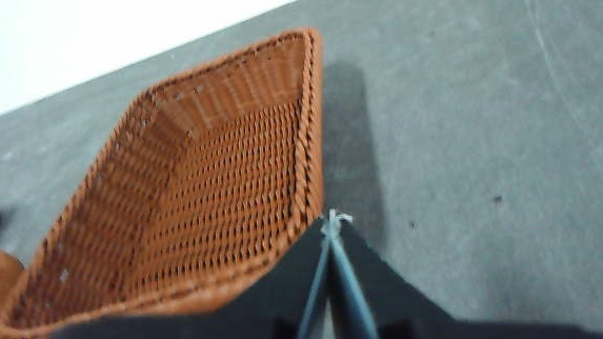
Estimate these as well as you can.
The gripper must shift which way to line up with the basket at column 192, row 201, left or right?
Left for the basket at column 192, row 201.

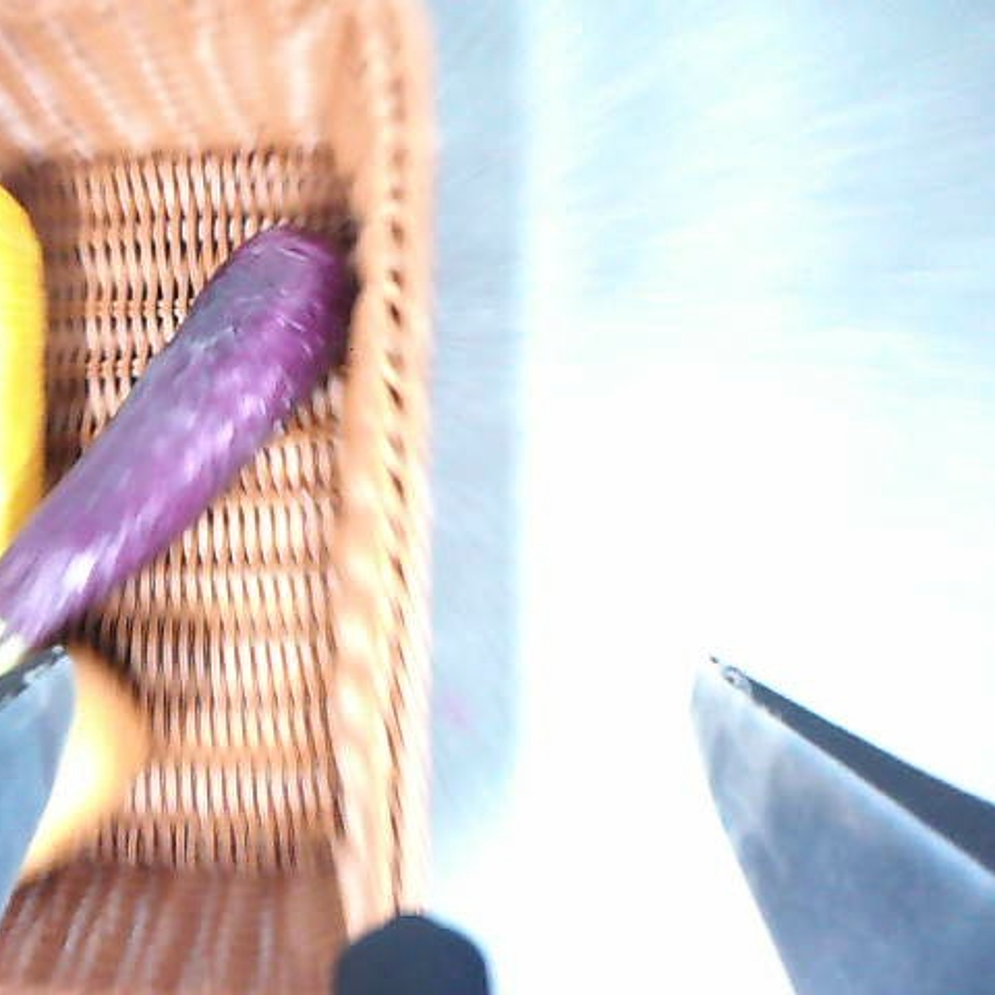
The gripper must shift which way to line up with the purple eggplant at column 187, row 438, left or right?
Left for the purple eggplant at column 187, row 438.

